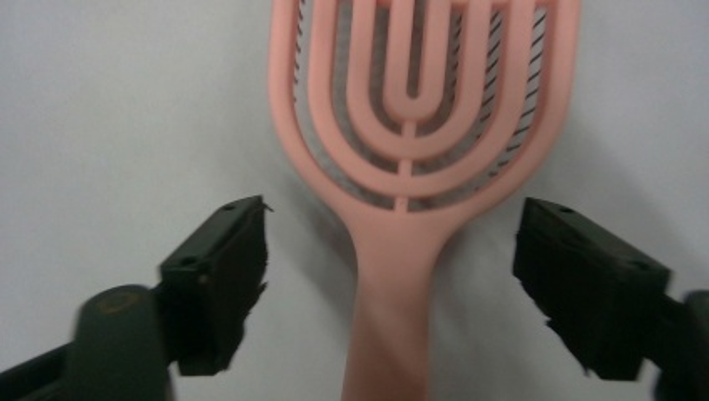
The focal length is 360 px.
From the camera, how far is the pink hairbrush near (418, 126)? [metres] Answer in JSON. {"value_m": 0.092}
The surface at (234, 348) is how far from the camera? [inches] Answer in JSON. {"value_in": 2.9}
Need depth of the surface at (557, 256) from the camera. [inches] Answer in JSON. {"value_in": 3.0}
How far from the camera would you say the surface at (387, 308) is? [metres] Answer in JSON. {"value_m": 0.097}
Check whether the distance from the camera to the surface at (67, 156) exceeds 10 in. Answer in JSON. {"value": false}
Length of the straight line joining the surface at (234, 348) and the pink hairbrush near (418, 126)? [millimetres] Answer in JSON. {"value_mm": 66}
